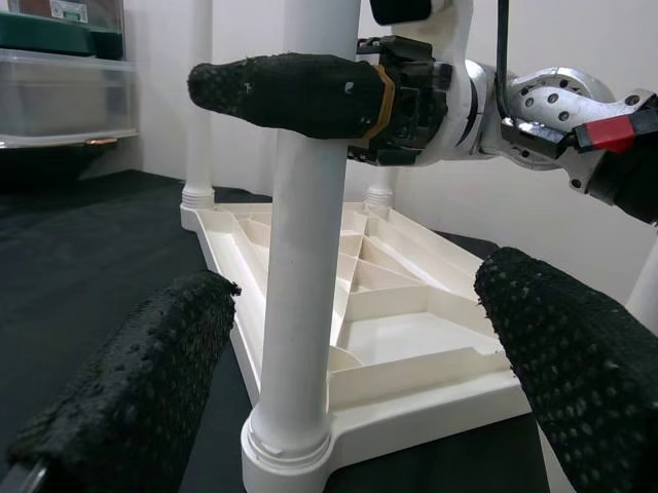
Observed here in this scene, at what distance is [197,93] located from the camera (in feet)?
0.551

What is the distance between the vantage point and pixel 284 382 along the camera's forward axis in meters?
0.214

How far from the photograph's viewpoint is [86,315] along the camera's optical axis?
362 mm

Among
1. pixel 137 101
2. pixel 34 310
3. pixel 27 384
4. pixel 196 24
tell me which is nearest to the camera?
pixel 27 384

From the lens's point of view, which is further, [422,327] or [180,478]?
[422,327]

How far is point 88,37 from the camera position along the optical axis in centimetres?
64.6

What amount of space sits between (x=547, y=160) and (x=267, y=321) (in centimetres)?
19.1

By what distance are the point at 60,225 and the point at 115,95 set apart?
28.8 centimetres

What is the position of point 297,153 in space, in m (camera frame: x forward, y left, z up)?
(0.181, 0.015, 0.040)

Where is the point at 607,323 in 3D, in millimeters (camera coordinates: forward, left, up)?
(67, -45, -13)

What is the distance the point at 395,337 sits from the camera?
37.0 cm

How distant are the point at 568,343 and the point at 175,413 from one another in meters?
0.067

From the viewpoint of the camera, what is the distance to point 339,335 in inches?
14.09

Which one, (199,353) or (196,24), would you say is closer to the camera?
(199,353)

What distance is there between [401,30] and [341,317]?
0.241m

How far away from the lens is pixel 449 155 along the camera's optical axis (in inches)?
10.11

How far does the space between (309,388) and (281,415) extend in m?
0.021

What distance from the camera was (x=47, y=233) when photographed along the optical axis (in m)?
0.521

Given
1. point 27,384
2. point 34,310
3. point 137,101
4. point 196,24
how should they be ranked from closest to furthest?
point 27,384 → point 34,310 → point 196,24 → point 137,101

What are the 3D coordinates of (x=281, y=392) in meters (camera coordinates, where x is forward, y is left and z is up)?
(0.216, 0.026, -0.077)

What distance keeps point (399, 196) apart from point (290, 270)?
581 millimetres

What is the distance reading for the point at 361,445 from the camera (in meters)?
0.247
